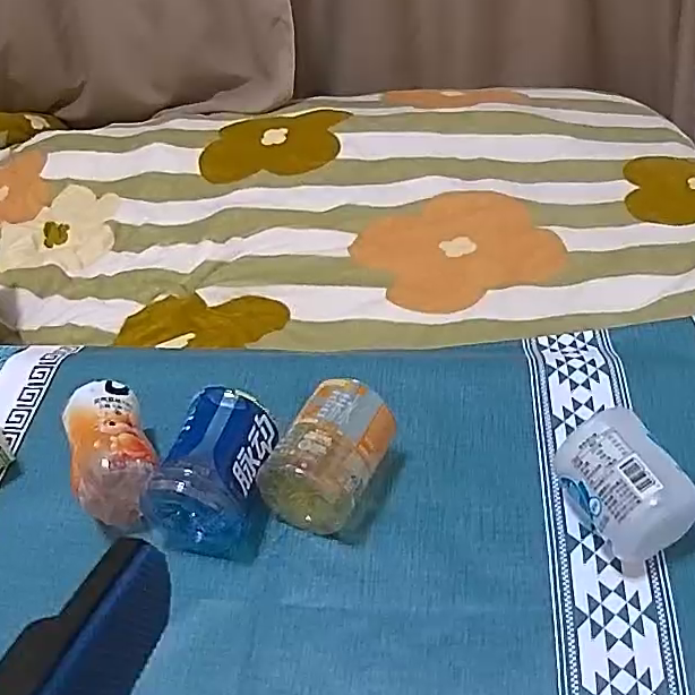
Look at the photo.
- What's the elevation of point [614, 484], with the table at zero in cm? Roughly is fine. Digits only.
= 5
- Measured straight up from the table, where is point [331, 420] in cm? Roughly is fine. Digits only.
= 6
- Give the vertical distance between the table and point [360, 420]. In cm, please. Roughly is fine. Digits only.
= 5
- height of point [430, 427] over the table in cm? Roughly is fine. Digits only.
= 0
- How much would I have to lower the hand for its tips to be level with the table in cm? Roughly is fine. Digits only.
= 24
